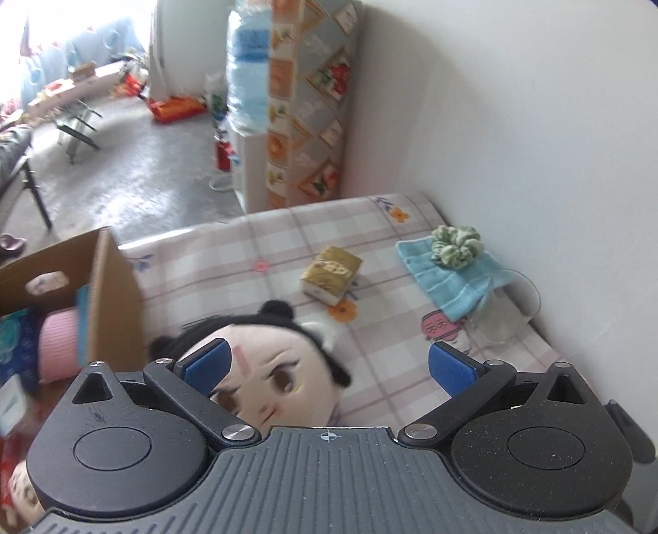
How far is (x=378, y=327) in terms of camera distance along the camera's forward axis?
0.357m

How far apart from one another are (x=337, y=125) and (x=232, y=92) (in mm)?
402

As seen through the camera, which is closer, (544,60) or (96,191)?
(544,60)

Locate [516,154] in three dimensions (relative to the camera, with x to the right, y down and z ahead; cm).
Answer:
(26.0, -16.3, 35.1)

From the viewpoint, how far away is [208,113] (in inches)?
71.57

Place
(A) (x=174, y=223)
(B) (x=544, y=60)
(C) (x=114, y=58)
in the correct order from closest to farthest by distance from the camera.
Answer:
(B) (x=544, y=60) < (A) (x=174, y=223) < (C) (x=114, y=58)

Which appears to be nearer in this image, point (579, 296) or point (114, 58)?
point (579, 296)

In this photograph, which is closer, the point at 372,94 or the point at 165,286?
the point at 165,286

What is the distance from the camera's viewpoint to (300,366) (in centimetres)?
21.9

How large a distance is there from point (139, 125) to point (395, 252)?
217.3 cm

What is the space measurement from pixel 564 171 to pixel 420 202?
27.1 centimetres

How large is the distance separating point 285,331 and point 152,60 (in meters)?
2.410

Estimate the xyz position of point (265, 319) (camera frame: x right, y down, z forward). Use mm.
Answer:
(-54, 41, 252)

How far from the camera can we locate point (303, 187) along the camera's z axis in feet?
2.500

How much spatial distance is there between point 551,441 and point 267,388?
0.592ft

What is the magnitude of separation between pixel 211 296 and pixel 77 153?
2.048m

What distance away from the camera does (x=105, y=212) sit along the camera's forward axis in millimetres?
1059

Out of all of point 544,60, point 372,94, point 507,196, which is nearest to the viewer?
point 544,60

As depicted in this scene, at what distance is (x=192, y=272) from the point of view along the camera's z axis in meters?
0.381

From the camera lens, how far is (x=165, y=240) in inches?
16.36

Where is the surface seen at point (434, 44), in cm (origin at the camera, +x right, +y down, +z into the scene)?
(18.0, -39.3, 40.3)

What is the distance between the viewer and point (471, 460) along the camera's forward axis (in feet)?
0.157

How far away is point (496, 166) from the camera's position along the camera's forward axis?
0.390 meters
